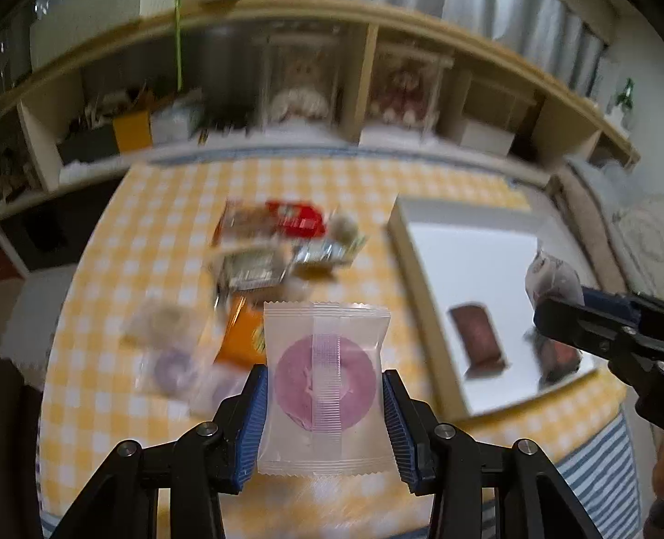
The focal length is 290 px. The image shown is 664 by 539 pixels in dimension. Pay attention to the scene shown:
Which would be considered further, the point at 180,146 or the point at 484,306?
the point at 180,146

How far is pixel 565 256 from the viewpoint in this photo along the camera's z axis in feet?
1.279

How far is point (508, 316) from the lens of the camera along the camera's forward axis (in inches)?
13.57

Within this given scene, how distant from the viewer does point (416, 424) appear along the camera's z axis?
0.265 ft

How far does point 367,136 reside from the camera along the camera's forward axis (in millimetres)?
581

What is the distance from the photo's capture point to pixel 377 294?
1.119ft

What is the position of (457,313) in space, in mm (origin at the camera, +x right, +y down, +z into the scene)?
(149, 50, 328)

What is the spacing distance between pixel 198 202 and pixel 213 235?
0.077 m

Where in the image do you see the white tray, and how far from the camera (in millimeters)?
(454,238), 421 millimeters

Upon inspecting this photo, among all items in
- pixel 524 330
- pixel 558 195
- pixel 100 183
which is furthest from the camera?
pixel 558 195

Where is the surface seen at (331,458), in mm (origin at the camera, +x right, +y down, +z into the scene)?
(0, 73, 98)

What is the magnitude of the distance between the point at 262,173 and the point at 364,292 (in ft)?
0.840

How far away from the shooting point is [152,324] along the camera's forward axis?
0.269 m

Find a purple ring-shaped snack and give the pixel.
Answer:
(325, 386)

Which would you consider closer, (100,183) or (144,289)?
(144,289)

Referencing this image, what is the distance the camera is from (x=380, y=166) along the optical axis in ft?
1.617

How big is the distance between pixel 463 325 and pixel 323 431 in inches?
10.47

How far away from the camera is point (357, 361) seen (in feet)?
0.384

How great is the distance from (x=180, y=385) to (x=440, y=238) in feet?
1.254
